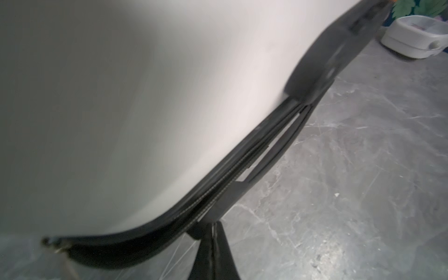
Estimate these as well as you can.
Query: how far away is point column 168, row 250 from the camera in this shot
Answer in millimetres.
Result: 167 millimetres
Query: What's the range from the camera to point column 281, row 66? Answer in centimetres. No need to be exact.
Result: 7 centimetres
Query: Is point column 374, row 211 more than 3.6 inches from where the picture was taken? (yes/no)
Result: Yes
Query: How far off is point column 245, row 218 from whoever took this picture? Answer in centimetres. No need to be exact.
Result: 18 centimetres
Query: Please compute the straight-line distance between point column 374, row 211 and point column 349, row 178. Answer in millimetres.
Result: 41 millimetres
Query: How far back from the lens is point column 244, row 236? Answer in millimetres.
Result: 175 millimetres
